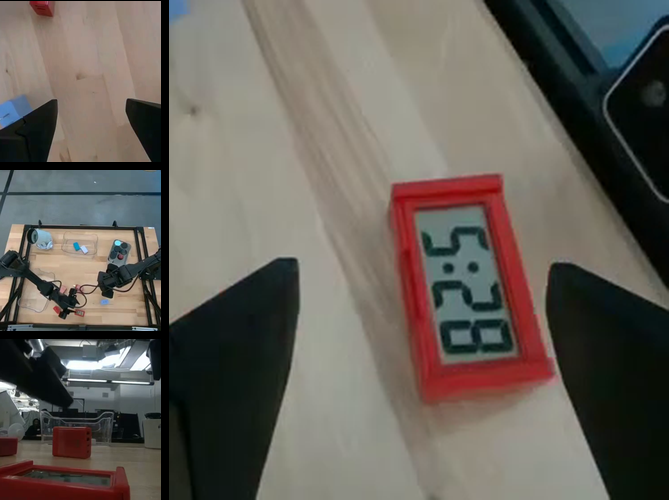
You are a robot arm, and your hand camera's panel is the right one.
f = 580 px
| the red clock seen at column 469, row 286 measured width | 0.035 meters |
| true length of the red clock seen at column 469, row 286 | 0.062 meters |
